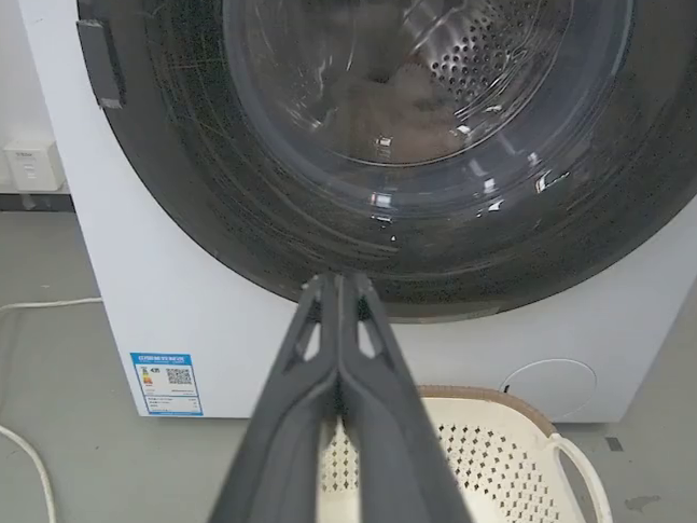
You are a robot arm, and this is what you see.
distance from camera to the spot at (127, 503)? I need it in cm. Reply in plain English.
The spot at (127, 503) sits 59.7 cm from the camera.
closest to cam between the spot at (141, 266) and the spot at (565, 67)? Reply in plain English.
Between the spot at (141, 266) and the spot at (565, 67), the one more in the foreground is the spot at (565, 67).
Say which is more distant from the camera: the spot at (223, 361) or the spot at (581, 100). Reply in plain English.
Measured from the camera, the farther of the spot at (223, 361) and the spot at (581, 100) is the spot at (223, 361).
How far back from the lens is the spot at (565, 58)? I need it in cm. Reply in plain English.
The spot at (565, 58) lies at roughly 42.9 cm from the camera.
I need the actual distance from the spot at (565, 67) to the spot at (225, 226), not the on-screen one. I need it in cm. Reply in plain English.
Taking depth into account, the spot at (565, 67) and the spot at (225, 226) are 31.6 cm apart.
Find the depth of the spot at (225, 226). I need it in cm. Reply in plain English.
In this image, the depth of the spot at (225, 226) is roughly 45.7 cm.
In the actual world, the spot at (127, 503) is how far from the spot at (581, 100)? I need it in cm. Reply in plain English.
A straight line from the spot at (127, 503) to the spot at (581, 100) would be 62.6 cm long.
